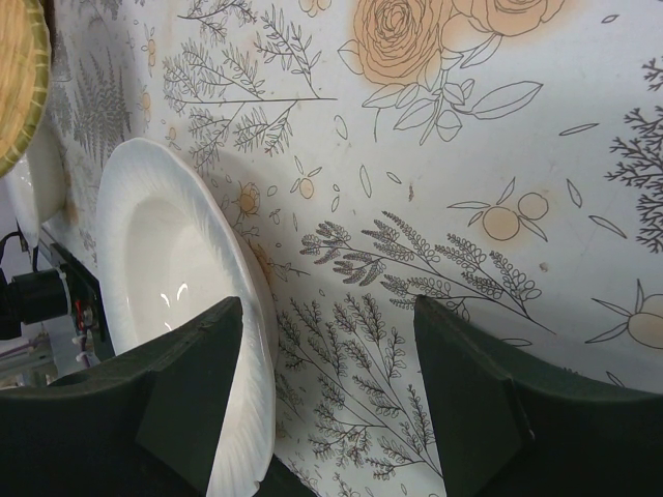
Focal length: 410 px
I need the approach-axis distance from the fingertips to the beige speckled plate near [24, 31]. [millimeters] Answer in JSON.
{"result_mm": 179}
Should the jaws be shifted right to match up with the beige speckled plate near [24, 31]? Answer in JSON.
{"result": false}
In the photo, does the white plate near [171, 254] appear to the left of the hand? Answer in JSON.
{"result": true}
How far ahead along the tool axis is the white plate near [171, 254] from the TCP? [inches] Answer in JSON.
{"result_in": 3.7}
